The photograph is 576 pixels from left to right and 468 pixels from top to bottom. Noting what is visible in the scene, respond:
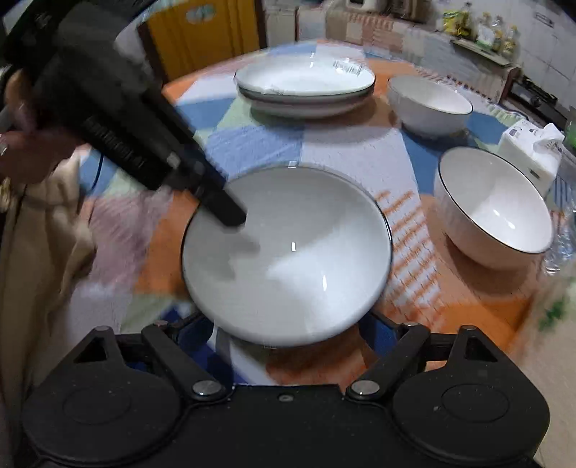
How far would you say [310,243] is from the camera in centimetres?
17.7

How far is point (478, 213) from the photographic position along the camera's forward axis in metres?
0.214

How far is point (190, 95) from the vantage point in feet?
1.394

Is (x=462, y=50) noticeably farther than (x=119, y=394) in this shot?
Yes

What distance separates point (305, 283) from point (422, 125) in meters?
0.254

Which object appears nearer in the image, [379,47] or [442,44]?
[442,44]

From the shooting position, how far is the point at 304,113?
11.69 inches

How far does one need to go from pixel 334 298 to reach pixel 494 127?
46.2cm

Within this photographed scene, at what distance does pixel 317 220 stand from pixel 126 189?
0.242 metres

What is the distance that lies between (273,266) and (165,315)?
0.093 meters

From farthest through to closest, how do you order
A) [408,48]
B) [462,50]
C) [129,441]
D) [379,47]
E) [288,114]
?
[379,47] > [408,48] > [462,50] > [288,114] > [129,441]

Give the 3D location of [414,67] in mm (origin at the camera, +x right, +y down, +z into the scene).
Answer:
(311, -441, 487)

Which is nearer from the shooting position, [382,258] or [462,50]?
[382,258]

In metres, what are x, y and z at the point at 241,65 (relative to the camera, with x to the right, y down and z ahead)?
(-0.104, -0.422, 0.508)

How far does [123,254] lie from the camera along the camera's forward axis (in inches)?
8.72

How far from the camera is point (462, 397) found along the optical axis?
46 mm

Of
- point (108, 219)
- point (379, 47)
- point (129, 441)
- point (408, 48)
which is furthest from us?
point (379, 47)

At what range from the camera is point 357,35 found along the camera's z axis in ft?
3.716

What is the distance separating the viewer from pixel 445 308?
17.7 centimetres

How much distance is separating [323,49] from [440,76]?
30.5 centimetres

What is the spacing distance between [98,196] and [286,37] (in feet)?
6.302

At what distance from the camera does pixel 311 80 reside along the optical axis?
0.372 m

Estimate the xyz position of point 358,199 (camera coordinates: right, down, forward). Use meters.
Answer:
(0.044, -0.030, 0.159)
